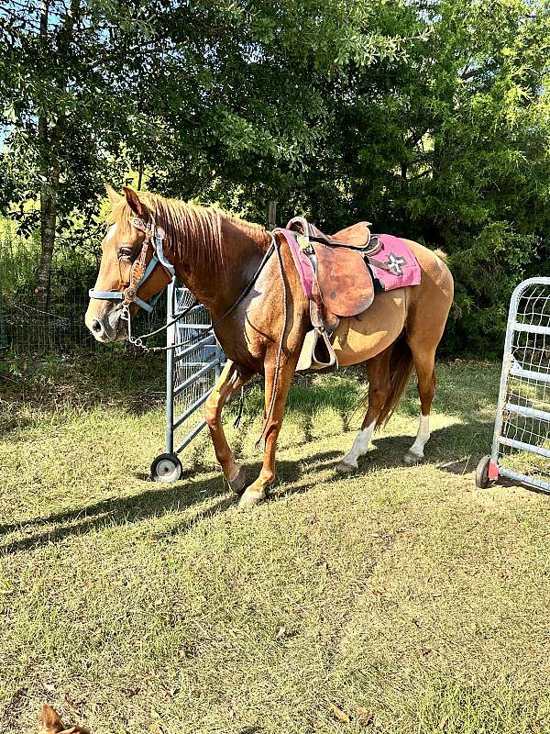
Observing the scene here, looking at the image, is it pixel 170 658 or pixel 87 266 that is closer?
pixel 170 658

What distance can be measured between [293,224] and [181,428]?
2.30 metres

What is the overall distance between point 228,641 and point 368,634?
2.09 feet

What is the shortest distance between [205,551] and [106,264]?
1715 mm

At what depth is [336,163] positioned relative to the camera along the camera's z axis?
7.23 meters

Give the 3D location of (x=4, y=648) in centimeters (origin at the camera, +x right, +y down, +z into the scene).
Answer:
(-116, 120, 215)

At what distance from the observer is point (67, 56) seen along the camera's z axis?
4699 mm

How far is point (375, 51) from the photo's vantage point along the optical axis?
4.71 m

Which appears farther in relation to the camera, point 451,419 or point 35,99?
point 451,419

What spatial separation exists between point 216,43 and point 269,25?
1.08 metres

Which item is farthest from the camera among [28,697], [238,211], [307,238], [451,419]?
[238,211]

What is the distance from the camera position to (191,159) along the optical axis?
521cm

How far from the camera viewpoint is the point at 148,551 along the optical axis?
2846 millimetres

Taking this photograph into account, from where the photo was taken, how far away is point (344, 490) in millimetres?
3707

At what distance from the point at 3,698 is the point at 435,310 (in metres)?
3.73

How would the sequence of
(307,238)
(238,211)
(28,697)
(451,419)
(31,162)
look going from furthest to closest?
(238,211) → (451,419) → (31,162) → (307,238) → (28,697)

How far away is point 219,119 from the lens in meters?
4.86

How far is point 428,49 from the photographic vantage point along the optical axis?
6730 mm

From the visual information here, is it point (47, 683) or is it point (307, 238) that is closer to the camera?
point (47, 683)

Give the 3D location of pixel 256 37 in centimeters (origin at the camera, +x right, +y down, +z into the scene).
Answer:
(-17, -298, 454)

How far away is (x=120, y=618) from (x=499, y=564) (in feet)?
6.83

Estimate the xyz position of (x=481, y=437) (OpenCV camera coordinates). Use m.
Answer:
(2.06, 0.70, 5.01)

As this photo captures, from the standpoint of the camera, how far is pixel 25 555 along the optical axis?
2.81m
